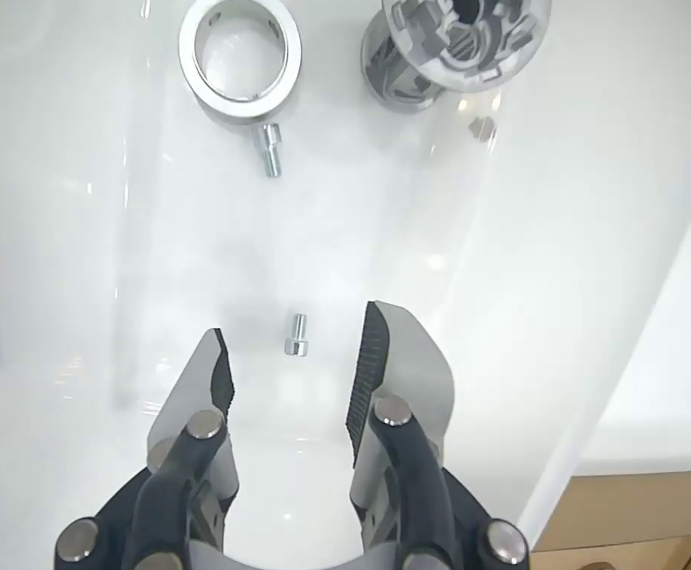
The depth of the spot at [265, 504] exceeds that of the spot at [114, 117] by 6.2 centimetres.
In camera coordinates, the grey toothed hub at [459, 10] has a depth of 12.0 centimetres.
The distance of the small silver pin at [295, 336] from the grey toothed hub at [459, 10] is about 15.4 centimetres.
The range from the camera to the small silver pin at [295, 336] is 19.6 centimetres.
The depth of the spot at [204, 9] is 14.4 centimetres.
